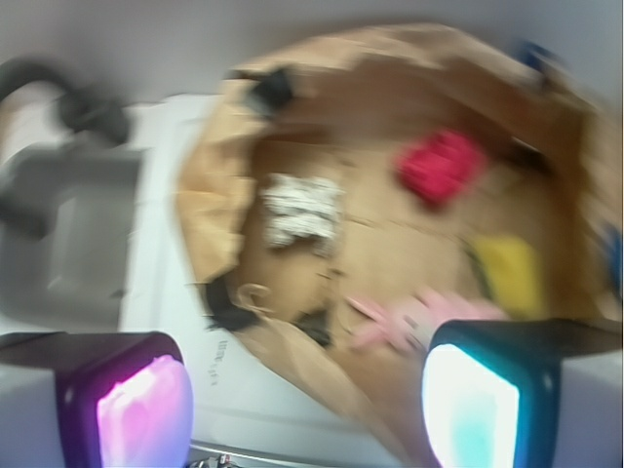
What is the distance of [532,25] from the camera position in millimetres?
179

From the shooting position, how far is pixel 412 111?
10.08 inches

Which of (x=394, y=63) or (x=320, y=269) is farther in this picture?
(x=320, y=269)

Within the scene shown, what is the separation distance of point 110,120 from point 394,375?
32.3cm

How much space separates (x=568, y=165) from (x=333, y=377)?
0.198 meters

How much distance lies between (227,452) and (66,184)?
30.5 centimetres

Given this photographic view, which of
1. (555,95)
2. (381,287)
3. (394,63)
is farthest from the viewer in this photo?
(381,287)

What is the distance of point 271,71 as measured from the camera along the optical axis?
171 millimetres

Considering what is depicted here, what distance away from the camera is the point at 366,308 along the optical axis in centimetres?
23.7

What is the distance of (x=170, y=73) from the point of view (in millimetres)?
274

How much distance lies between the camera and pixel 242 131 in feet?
0.551

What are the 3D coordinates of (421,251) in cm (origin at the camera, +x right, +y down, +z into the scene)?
(9.9, 1.0, 25.3)

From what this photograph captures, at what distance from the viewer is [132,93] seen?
11.67 inches

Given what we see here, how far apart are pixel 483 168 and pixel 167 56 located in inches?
10.92

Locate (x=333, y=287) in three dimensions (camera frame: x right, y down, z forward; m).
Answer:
(0.029, 0.038, 0.251)

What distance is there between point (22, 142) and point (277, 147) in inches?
11.40

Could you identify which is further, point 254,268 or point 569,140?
point 254,268

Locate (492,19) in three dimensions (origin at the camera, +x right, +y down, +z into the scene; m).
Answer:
(0.120, -0.134, 0.181)

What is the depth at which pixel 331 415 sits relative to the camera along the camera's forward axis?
0.241m

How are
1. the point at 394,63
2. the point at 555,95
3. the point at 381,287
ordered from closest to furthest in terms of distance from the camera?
1. the point at 555,95
2. the point at 394,63
3. the point at 381,287

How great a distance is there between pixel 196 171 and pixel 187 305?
0.134 metres

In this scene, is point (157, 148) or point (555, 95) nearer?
point (555, 95)

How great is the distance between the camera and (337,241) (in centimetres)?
25.7
